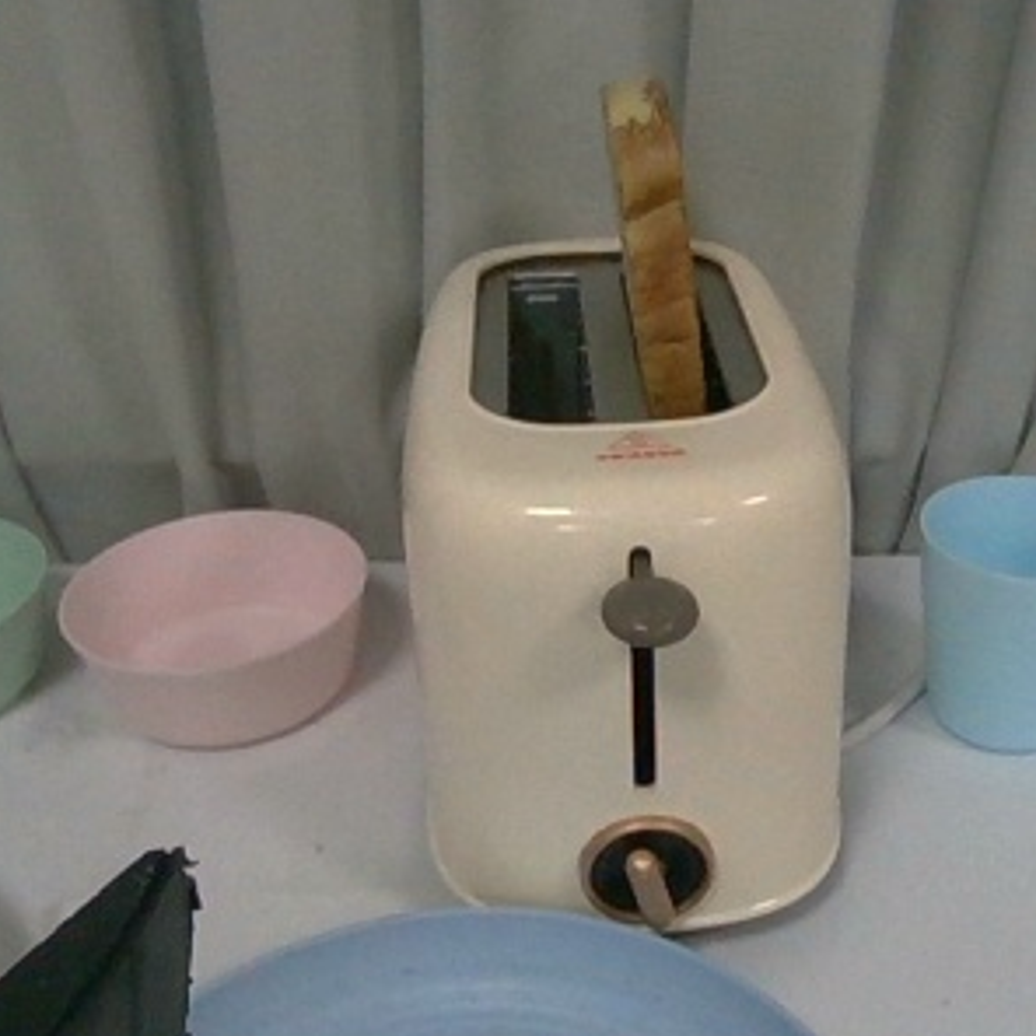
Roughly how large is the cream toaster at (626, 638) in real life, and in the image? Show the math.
Physical size ≈ 19.8 cm
Opposite edges: (626, 316), (626, 918)
Apparent size = 918 − 316 = 602 px
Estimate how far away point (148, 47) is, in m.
0.500
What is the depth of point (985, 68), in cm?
51.6
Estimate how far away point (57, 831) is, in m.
0.491
